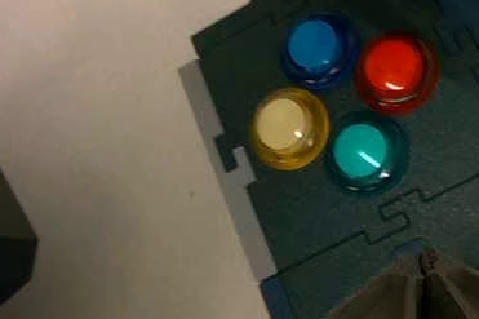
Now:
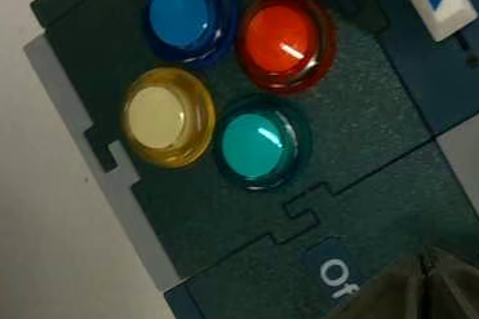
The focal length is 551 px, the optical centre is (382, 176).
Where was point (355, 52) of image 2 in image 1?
[454, 82]
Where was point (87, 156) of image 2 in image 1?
[212, 158]
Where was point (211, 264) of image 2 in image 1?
[306, 258]
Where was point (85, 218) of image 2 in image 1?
[177, 244]
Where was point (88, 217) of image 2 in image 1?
[180, 243]
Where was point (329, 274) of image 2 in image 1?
hidden
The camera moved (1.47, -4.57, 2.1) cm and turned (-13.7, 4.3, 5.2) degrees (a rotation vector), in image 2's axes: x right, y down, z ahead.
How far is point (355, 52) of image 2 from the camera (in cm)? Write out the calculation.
Same point in image 1: (454, 82)
Lens distortion: small
Corrected for the turn = (454, 82) rotated by (13.7, -4.3, -5.2) degrees = (400, -66)
Shift in y = -66 - 52 = -118 px
Pixels from centre = -66 - 176 = -242 px
Depth = (focal length · move down - pixels from centre · move ahead) / shift = (551 · (-4.57) - (-242) · 2.1) / (-118) = (-2518.07 - (-508.2)) / (-118) = -2009.87 / (-118) = 17.0 cm
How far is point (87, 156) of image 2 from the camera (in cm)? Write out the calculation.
Same point in image 1: (212, 158)
Lens distortion: small
Corrected for the turn = (212, 158) rotated by (13.7, -4.3, -5.2) degrees = (151, 39)
Shift in y = 39 - 156 = -117 px
Pixels from centre = 39 - 176 = -137 px
Depth = (focal length · move down - pixels from centre · move ahead) / shift = (551 · (-4.57) - (-137) · 2.1) / (-117) = (-2518.07 - (-287.7)) / (-117) = -2230.37 / (-117) = 19.1 cm
